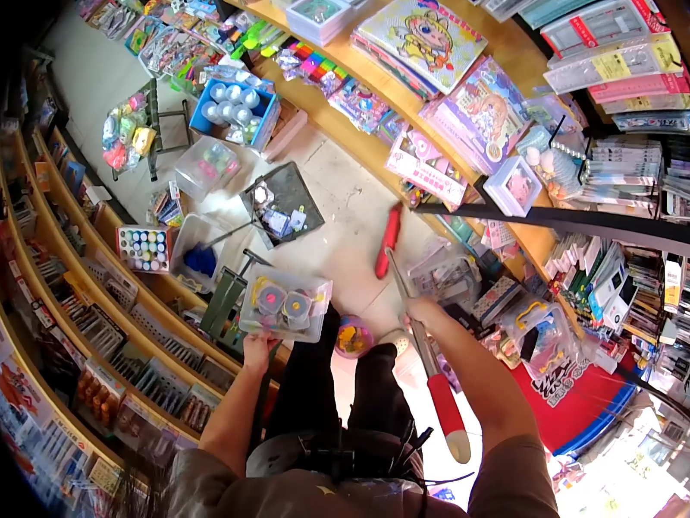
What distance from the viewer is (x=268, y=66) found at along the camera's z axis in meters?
0.843

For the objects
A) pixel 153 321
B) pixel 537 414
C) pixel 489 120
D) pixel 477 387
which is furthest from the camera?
pixel 537 414

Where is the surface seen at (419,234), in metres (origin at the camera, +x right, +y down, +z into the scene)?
(0.320, -0.107, 1.119)

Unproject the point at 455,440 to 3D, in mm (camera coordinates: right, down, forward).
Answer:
(103, 178, 197)

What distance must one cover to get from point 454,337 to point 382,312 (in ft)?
2.907

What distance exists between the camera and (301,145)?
1.009m

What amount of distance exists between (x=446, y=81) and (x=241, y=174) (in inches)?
35.32

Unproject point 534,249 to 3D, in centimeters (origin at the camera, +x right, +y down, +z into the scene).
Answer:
(51.1, -2.6, 58.7)

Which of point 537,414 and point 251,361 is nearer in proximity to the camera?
point 251,361

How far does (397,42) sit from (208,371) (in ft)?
3.601

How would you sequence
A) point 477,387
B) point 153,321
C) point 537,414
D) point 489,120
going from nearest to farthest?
point 477,387 → point 489,120 → point 153,321 → point 537,414

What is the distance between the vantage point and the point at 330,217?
1086mm

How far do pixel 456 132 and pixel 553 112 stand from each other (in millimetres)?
206

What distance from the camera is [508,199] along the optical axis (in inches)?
17.32

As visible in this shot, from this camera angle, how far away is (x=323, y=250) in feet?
3.686

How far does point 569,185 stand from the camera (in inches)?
14.99

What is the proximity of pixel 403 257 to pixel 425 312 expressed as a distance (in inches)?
27.65

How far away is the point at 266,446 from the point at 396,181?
0.984 m

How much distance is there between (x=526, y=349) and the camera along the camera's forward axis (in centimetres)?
65.8

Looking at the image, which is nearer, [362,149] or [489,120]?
[489,120]

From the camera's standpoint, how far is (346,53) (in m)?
0.425

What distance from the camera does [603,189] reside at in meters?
0.310
